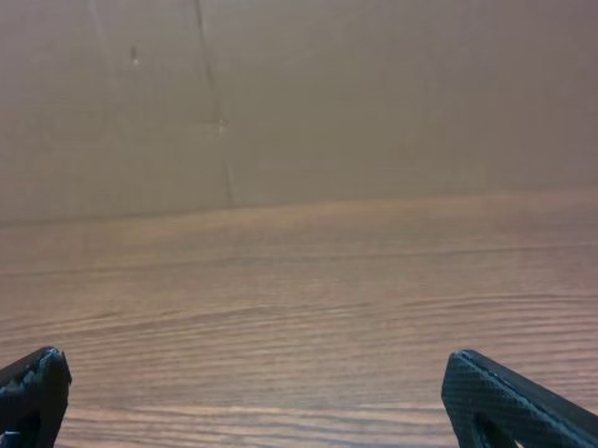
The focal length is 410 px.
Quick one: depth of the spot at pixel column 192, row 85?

About 55.2 cm

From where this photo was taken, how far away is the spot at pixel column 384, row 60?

About 54.2 cm

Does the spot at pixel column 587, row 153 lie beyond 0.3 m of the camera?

Yes

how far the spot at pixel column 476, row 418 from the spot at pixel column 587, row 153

About 64.2 cm

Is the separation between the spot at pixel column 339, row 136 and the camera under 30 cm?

No

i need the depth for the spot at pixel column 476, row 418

About 8.7 cm

